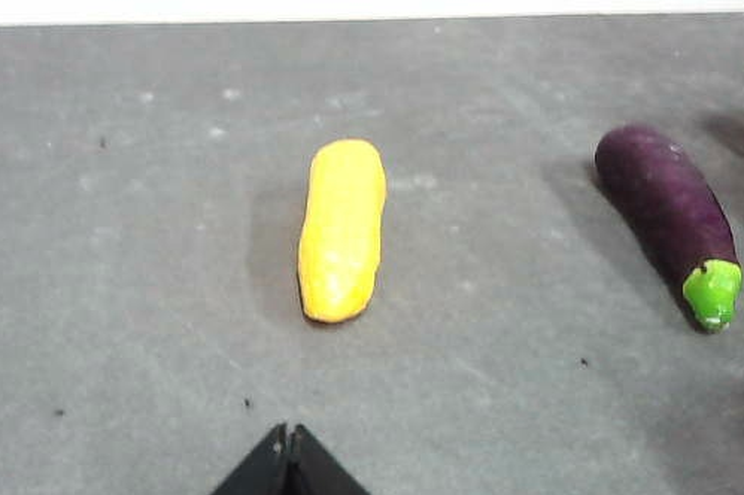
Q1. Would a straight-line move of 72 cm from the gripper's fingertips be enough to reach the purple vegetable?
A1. yes

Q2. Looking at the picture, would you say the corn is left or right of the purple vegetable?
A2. left

